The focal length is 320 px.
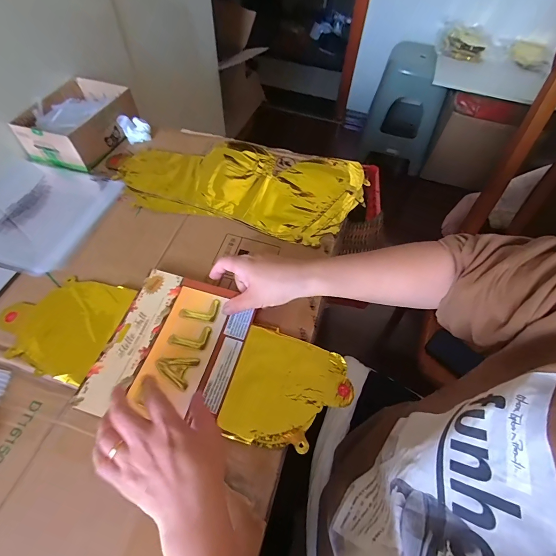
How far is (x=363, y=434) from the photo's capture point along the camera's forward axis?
0.442 m

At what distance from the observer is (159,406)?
29.7cm

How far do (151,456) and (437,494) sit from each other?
232 mm

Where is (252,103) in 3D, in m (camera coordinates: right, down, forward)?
(-0.157, -1.078, 1.965)

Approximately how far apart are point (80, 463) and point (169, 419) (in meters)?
0.134

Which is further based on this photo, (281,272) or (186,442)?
(281,272)

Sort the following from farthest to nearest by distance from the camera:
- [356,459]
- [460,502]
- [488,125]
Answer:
1. [488,125]
2. [356,459]
3. [460,502]

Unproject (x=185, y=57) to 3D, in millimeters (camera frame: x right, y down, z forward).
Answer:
(-349, -834, 1199)

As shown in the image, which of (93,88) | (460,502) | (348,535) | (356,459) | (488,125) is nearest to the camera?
(460,502)

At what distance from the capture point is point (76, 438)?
1.123 ft

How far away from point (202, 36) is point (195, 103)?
24.4cm

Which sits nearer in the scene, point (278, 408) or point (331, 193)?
point (278, 408)

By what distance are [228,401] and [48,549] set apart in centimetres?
20.4

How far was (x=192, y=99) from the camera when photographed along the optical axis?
132.1cm

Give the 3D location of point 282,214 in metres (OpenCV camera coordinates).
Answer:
(0.008, -0.108, 0.541)

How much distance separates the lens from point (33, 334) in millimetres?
404

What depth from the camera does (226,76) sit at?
1793 millimetres

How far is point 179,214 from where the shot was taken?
0.528 metres

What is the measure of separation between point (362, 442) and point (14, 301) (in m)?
0.509

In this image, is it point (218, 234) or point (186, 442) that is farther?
point (218, 234)

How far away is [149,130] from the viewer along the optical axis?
64.5cm

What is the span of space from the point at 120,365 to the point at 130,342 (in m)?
0.030

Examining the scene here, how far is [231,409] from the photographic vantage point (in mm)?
362
